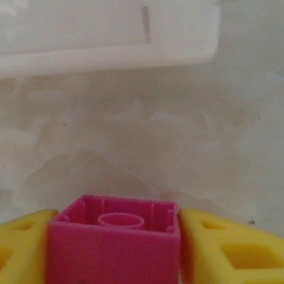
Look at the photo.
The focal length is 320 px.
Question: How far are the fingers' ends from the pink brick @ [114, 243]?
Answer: around 1.9 cm

